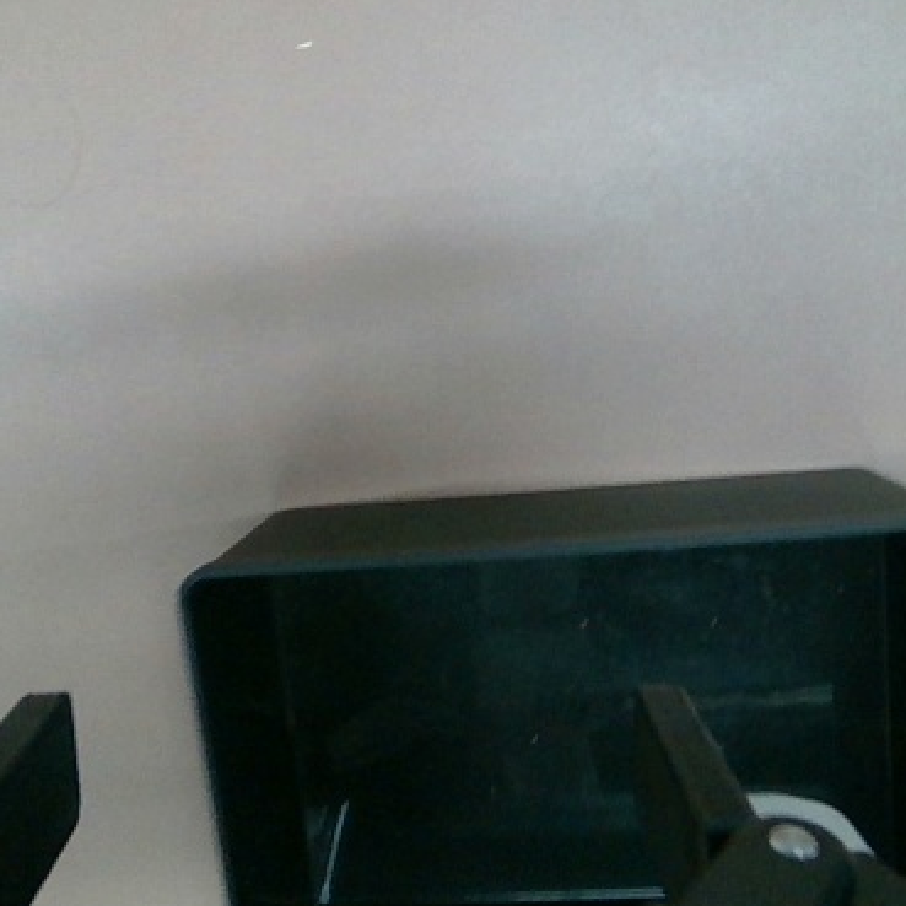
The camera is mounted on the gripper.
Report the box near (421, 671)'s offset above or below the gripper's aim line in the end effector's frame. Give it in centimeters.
Go 13.8 centimeters down.
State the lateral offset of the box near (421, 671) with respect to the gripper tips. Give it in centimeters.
About 1.5 centimeters to the right.
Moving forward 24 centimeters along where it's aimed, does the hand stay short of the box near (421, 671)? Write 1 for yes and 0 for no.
1
